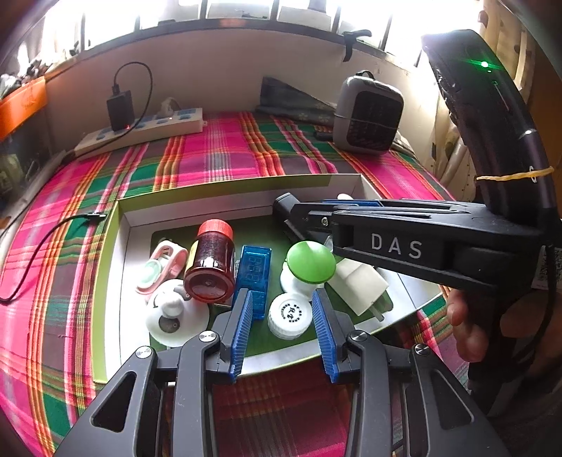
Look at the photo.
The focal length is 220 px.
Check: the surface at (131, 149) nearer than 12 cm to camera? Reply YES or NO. NO
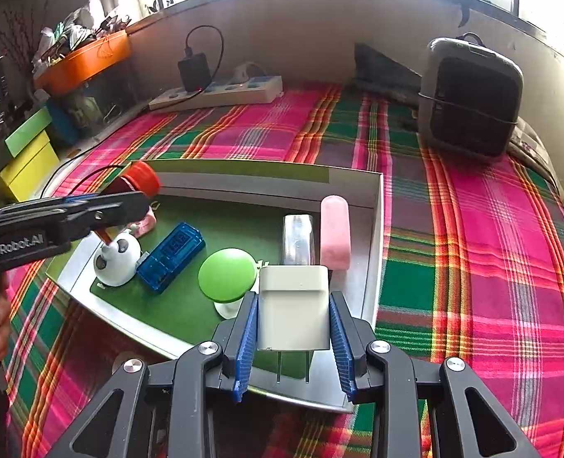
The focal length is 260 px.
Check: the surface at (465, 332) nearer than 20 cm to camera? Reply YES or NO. YES
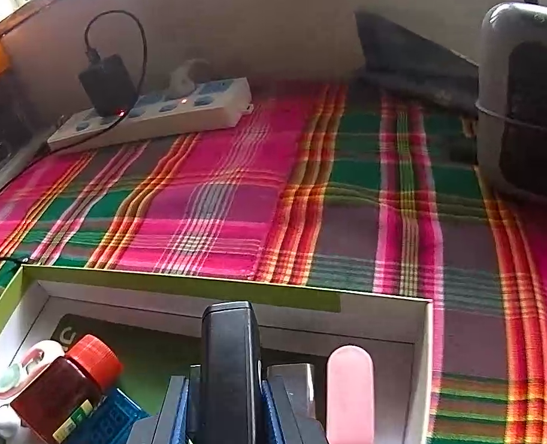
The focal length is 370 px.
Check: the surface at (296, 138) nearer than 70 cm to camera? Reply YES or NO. YES
